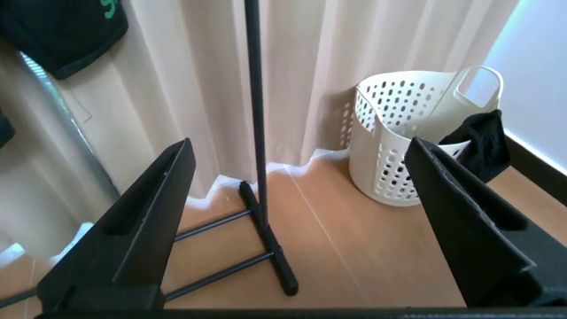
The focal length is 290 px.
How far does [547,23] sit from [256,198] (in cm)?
110.3

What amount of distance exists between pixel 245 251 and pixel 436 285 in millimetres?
554

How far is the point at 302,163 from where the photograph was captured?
3.513 ft

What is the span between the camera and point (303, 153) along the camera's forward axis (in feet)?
3.413

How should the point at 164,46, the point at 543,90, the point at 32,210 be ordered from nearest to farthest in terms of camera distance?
the point at 164,46 → the point at 32,210 → the point at 543,90

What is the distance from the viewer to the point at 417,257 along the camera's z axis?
0.869m

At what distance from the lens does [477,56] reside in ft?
3.521

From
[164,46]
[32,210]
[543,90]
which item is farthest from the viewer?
[543,90]

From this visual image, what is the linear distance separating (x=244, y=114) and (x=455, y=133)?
23.45 inches

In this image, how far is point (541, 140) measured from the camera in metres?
1.021

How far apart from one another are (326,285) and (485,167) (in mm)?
539

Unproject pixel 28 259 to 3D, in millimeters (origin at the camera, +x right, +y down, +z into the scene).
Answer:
(-745, 295, 851)

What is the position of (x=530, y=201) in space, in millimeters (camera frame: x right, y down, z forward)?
(882, 149, 1014)

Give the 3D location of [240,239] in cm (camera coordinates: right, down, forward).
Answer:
(-12.6, 25.0, 90.5)

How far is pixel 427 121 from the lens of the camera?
1074 millimetres

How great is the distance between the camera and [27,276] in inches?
32.18

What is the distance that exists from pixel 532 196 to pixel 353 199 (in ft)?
2.129

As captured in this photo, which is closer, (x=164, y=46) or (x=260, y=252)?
(x=164, y=46)

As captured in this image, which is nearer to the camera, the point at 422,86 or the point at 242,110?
the point at 242,110

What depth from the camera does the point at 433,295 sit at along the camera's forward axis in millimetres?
791

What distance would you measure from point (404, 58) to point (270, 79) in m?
0.470

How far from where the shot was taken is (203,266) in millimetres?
844

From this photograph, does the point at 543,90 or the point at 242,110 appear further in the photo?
the point at 543,90
